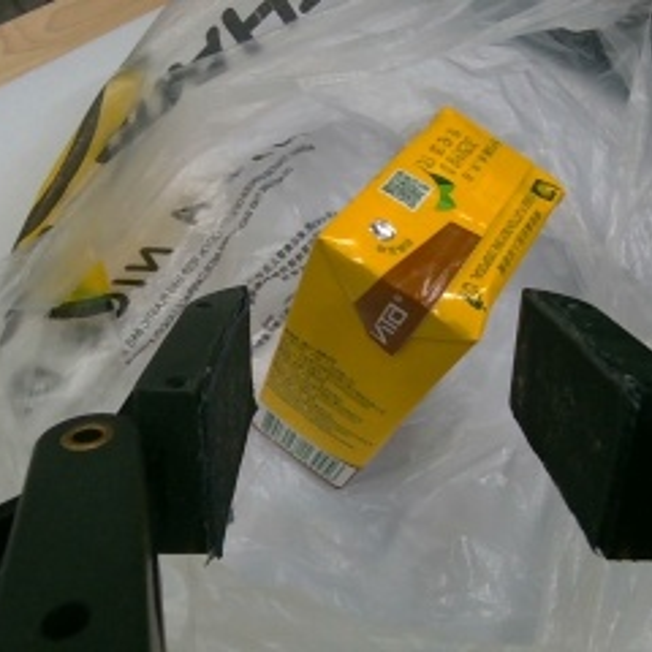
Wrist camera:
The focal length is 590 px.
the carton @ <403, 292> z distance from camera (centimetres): 12.0
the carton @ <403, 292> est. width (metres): 0.039
